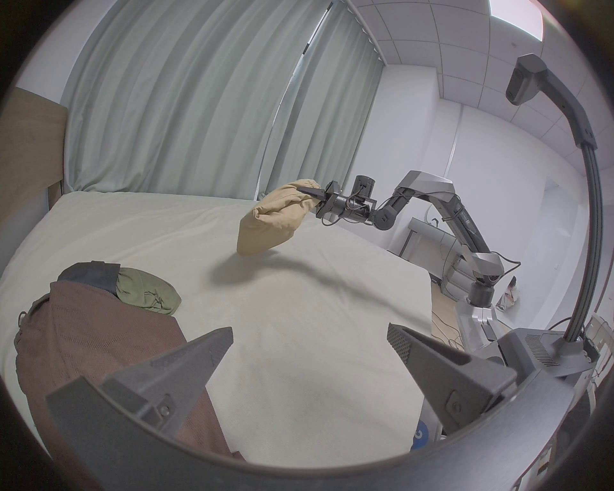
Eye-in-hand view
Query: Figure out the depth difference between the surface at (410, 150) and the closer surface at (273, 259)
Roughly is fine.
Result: 4 feet
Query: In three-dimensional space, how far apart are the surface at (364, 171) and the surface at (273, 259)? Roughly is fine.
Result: 7 feet
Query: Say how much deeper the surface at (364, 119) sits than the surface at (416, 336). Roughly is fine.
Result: 6 feet
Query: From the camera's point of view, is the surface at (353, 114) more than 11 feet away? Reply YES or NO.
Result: NO
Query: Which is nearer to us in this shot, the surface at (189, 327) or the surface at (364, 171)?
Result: the surface at (189, 327)
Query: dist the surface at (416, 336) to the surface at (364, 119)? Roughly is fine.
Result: 9 feet
